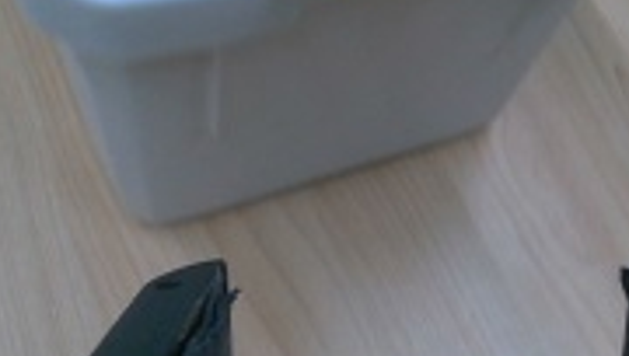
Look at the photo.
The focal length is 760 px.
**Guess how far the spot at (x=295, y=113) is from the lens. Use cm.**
Around 23.9cm.

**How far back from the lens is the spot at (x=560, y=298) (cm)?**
Around 28.3cm.

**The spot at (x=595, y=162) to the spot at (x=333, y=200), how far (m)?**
Around 0.115m.

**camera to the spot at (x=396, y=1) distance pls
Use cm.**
Around 20.7cm.

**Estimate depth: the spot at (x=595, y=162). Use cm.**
Around 31.6cm.

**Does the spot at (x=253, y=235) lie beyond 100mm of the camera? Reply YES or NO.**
YES.

